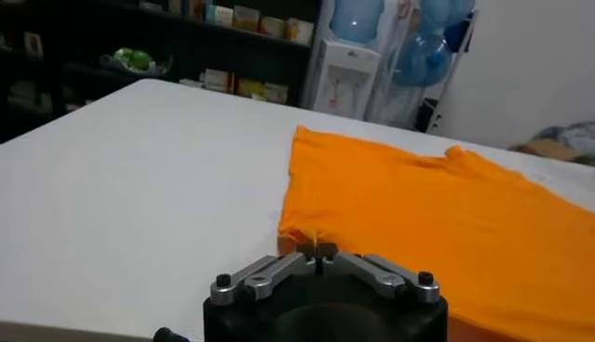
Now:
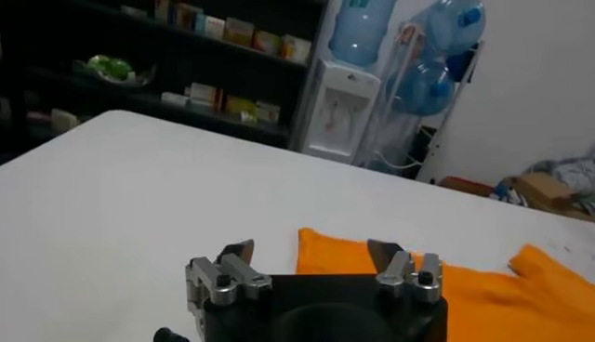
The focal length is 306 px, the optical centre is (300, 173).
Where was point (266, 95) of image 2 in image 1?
[274, 77]
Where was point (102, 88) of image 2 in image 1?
[127, 78]
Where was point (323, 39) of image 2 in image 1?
[324, 19]
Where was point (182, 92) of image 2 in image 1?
[197, 78]
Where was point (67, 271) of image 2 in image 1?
[133, 161]
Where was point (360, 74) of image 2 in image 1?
[360, 51]
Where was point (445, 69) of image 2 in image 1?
[443, 41]
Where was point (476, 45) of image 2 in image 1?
[471, 14]
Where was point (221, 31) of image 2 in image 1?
[230, 19]
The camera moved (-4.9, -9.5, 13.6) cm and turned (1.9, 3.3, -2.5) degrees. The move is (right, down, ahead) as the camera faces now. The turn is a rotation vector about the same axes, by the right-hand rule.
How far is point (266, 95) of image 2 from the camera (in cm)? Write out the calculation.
Match in image 1: (274, 77)
Lens distortion: small
With the camera's turn undone = (274, 77) rotated by (-1.9, -3.3, 2.5) degrees = (260, 86)
Disparity in y = 86 - 95 = -9 px, too small to triangulate
Estimated depth ≈ 185.2 cm
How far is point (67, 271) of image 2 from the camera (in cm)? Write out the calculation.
Match in image 1: (133, 161)
Lens distortion: small
With the camera's turn undone = (133, 161) rotated by (-1.9, -3.3, 2.5) degrees = (110, 163)
Disparity in y = 163 - 271 = -108 px
Pixels from centre = 163 - 173 = -10 px
Depth = (focal length × move down - pixels from centre × move ahead) / disparity = (306 × (-9.5) - (-10) × 13.6) / (-108) = (-2907 - (-136)) / (-108) = -2771 / (-108) = 25.7 cm
